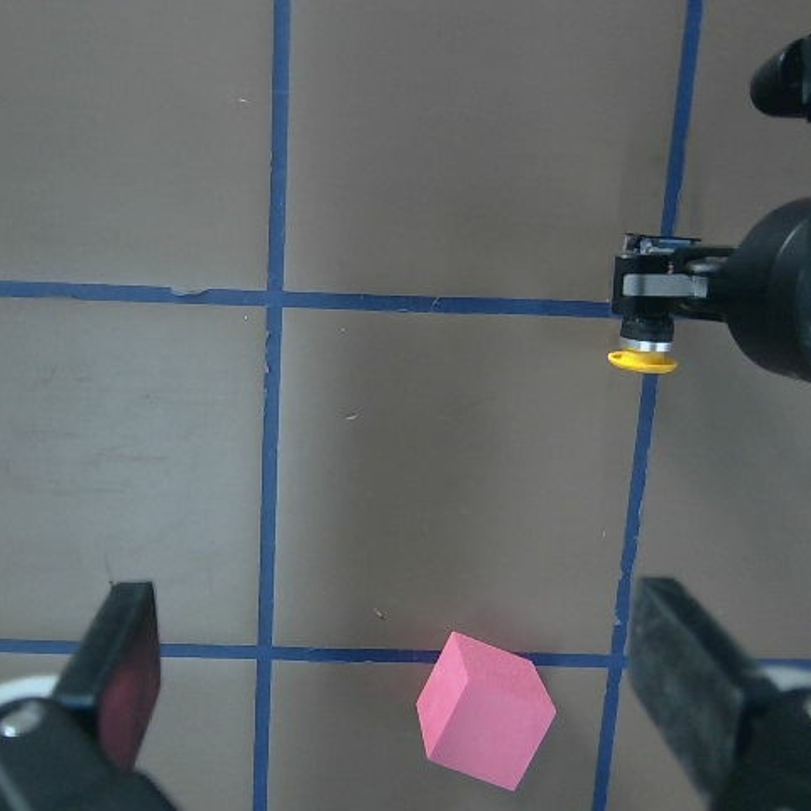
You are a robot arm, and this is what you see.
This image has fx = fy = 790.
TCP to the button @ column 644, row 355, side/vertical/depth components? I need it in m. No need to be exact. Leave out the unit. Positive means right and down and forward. (0.15, -0.01, 0.28)
